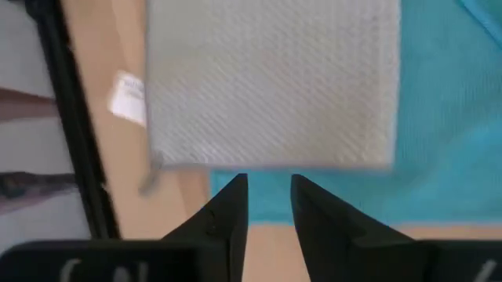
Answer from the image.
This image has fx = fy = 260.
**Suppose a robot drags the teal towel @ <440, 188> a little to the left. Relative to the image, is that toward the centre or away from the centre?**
Toward the centre.

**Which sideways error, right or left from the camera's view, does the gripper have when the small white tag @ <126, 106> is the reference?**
Right.

